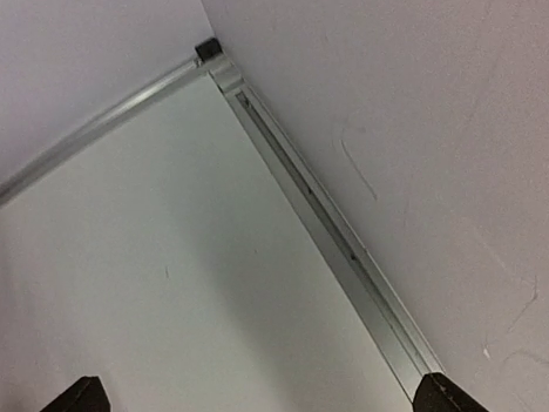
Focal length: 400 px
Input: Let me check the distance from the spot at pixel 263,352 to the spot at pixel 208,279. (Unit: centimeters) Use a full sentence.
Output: The straight-line distance between the spot at pixel 263,352 and the spot at pixel 208,279 is 8.7 centimetres.
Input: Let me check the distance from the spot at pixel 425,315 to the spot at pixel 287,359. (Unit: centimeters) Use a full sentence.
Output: The straight-line distance between the spot at pixel 425,315 and the spot at pixel 287,359 is 12.7 centimetres.
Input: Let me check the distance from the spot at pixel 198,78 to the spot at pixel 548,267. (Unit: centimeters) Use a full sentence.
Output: The straight-line distance between the spot at pixel 198,78 and the spot at pixel 548,267 is 44.5 centimetres.
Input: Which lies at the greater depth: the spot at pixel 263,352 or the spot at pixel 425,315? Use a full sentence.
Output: Of the two, the spot at pixel 263,352 and the spot at pixel 425,315, the farther is the spot at pixel 263,352.
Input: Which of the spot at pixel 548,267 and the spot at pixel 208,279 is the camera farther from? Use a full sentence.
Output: Between the spot at pixel 548,267 and the spot at pixel 208,279, the more distant from the lens is the spot at pixel 208,279.
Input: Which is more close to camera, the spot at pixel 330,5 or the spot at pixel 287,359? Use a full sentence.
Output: Comparing the spot at pixel 330,5 with the spot at pixel 287,359, the nearer to the camera is the spot at pixel 330,5.
